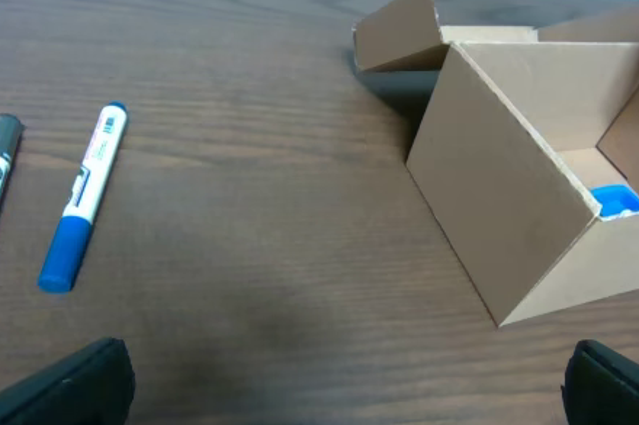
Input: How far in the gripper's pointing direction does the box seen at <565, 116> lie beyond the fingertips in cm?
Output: about 29.4 cm
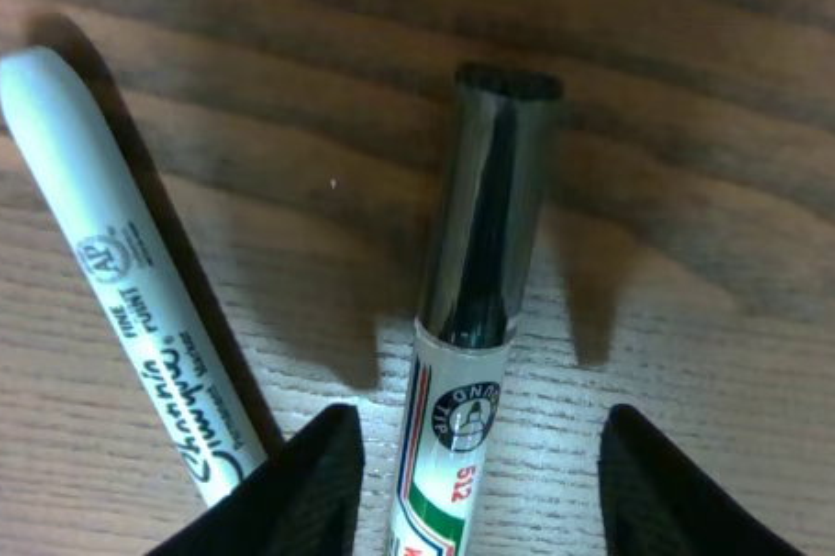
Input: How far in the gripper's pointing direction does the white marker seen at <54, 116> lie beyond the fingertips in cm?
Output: about 0.6 cm
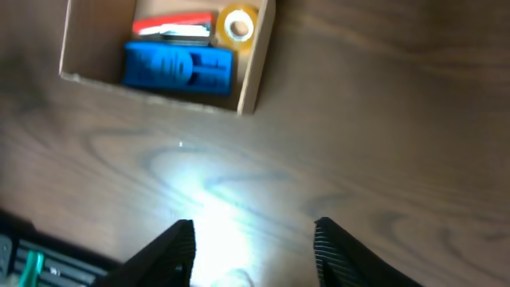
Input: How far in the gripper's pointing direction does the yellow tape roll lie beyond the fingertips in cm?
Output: about 27.8 cm
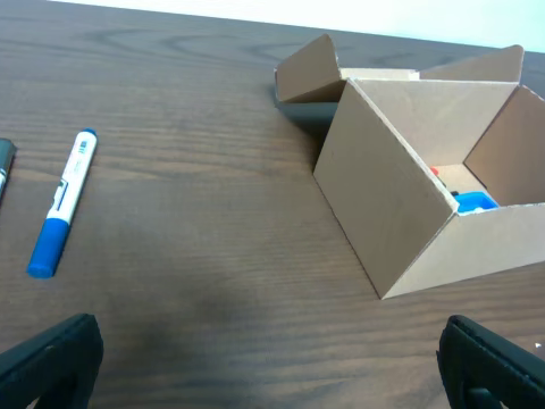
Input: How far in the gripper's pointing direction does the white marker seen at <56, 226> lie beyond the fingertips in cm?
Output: about 14.0 cm
